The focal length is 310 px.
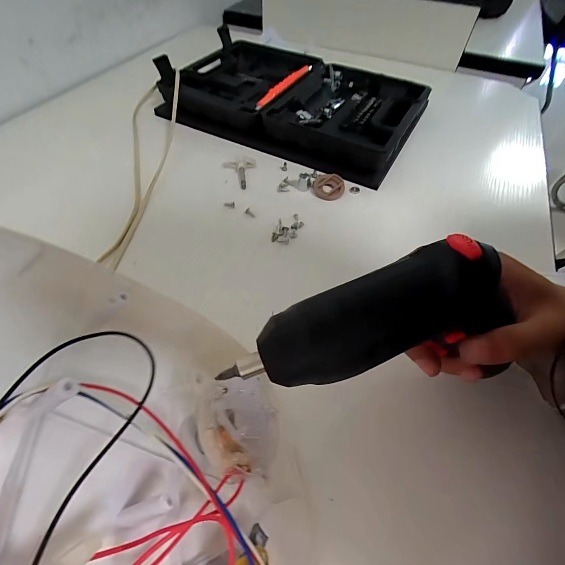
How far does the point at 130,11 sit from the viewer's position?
1.770 feet

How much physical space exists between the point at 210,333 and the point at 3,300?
103 millimetres

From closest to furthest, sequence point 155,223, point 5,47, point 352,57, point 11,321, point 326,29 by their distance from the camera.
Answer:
point 11,321, point 155,223, point 5,47, point 326,29, point 352,57

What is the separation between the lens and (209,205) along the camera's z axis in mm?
349

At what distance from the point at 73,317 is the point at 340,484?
7.17 inches

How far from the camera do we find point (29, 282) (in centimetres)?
13.8

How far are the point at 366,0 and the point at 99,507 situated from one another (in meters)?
0.698

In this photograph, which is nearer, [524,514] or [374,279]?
[374,279]

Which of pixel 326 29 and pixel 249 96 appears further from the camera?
pixel 326 29

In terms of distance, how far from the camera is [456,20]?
0.520 meters

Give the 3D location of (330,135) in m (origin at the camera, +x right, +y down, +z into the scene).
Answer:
(0.056, -0.172, 0.367)

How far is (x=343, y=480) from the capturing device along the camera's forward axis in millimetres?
199

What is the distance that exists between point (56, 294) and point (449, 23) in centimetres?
70.4

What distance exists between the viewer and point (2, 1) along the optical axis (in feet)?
1.294

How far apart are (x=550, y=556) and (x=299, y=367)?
0.612 ft

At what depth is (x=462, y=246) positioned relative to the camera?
5.46 inches

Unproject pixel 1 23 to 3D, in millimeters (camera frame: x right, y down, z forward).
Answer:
(-364, -336, 407)

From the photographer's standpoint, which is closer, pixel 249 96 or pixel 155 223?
pixel 155 223

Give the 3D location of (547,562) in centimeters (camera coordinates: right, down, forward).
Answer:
(14.8, 15.6, 17.5)

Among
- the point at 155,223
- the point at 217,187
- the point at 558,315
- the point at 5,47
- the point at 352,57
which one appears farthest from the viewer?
the point at 352,57

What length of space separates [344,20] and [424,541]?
70.8 centimetres

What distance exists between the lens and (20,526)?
0.343 feet

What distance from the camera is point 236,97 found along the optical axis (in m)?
0.451
